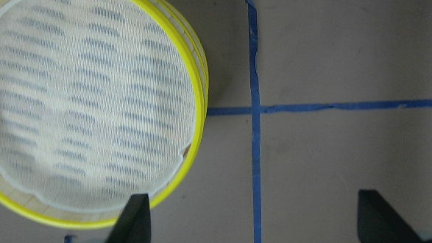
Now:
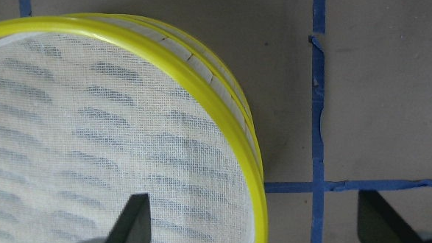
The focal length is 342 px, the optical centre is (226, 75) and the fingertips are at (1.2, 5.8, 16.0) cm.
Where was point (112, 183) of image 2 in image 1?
[106, 90]
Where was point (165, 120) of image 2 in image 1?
[140, 46]
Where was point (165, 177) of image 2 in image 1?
[140, 85]
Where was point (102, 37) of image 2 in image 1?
out of view
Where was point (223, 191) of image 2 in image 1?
[178, 93]
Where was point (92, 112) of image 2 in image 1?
[91, 41]
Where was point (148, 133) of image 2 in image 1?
[129, 55]
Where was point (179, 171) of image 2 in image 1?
[150, 81]
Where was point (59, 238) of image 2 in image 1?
[70, 129]
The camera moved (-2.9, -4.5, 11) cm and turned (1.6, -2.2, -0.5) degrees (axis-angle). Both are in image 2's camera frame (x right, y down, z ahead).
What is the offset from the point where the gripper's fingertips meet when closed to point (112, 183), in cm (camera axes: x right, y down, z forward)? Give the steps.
Match in image 1: (106, 90)
Lens distortion: small
With the camera's turn undone = (106, 90) rotated by (-1.6, 2.2, 0.5) degrees = (120, 98)
Parallax in y = 98 - 183 = -85 px
Pixels from centre = 98 - 75 = 23 px
Depth = (focal length × move down - pixels from centre × move ahead) / parallax = (342 × (-4.5) - 23 × 11) / (-85) = (-1539 - 253) / (-85) = -1792 / (-85) = 21.1 cm
Right of the camera = (x - centre x) × depth / focal length = (112 - 226) × 21.1 / 342 = -7.0 cm
Down from the camera = (y - centre y) × depth / focal length = (183 - 75) × 21.1 / 342 = 6.7 cm
Offset = (right, down, depth) - fingertips = (-7.0, 6.7, 21.1) - (1.2, 5.8, 16.0) = (-8.2, 0.9, 5.1) cm
Would the fingertips close on that exact spot? no
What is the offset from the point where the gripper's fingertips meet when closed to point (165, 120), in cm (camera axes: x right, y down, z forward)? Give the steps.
Match in image 1: (140, 46)
Lens distortion: small
With the camera's turn undone = (140, 46) rotated by (-1.6, 2.2, 0.5) degrees = (154, 55)
Parallax in y = 55 - 120 = -65 px
Pixels from centre = 55 - 75 = -20 px
Depth = (focal length × move down - pixels from centre × move ahead) / parallax = (342 × (-4.5) - (-20) × 11) / (-65) = (-1539 - (-220)) / (-65) = -1319 / (-65) = 20.3 cm
Right of the camera = (x - centre x) × depth / focal length = (165 - 226) × 20.3 / 342 = -3.6 cm
Down from the camera = (y - centre y) × depth / focal length = (120 - 75) × 20.3 / 342 = 2.7 cm
Offset = (right, down, depth) - fingertips = (-3.6, 2.7, 20.3) - (1.2, 5.8, 16.0) = (-4.8, -3.1, 4.3) cm
Would the fingertips close on that exact spot? no
